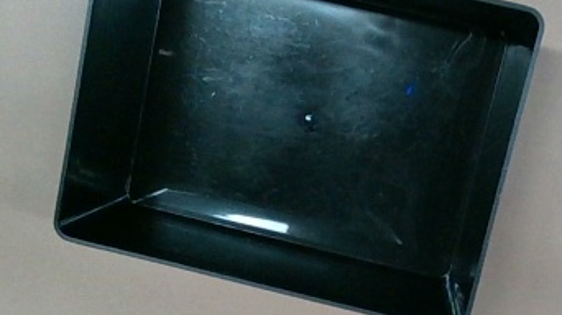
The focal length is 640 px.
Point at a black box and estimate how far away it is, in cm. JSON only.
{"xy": [107, 94], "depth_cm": 50.0}
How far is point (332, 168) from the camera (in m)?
0.557
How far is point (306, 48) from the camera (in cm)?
54.7
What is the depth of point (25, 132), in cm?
57.7
